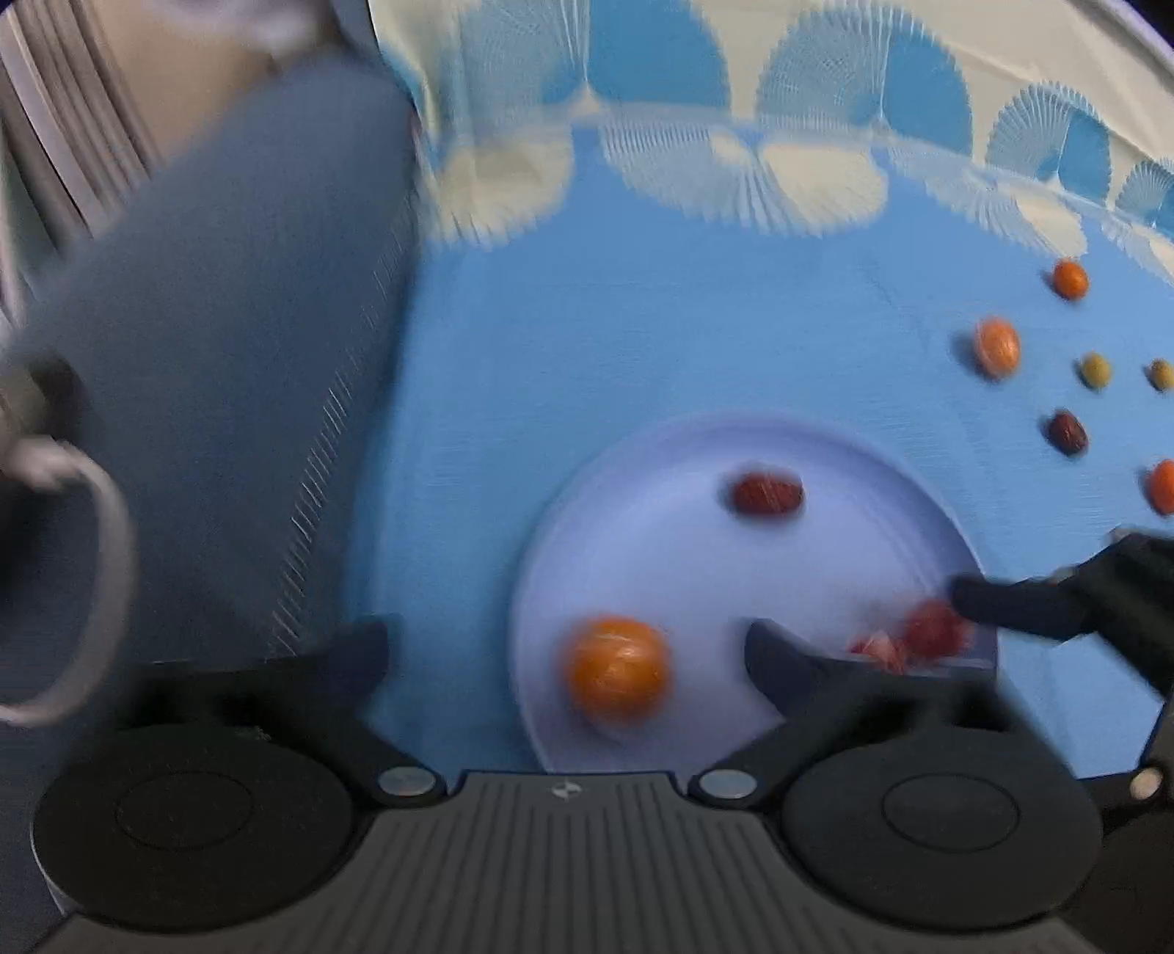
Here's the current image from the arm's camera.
Is the orange fruit at (618, 668) more than 7 cm wide, edge to edge? nope
Which is nearest the camera out of the orange fruit at (618, 668) and the pale plate at (661, 470)? orange fruit
